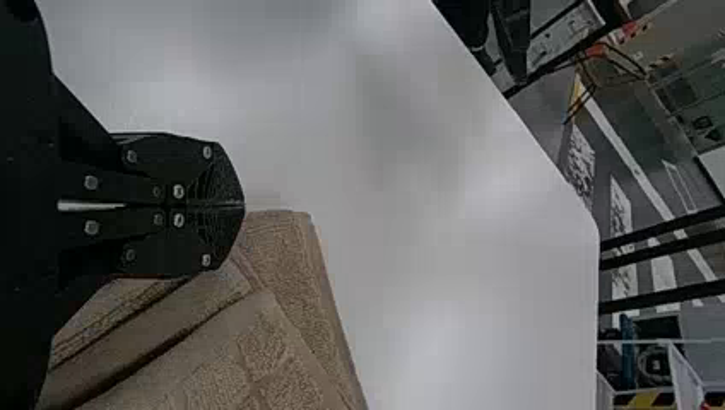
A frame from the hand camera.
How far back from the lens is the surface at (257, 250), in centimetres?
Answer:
23.2 centimetres.
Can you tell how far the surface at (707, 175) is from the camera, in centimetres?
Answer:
657.5 centimetres.
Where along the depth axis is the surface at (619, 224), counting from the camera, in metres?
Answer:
3.472 metres.
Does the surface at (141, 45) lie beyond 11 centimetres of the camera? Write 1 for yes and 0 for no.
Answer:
1
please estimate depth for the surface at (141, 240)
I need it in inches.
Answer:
5.2 inches.
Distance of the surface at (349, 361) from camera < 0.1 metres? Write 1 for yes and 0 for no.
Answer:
0
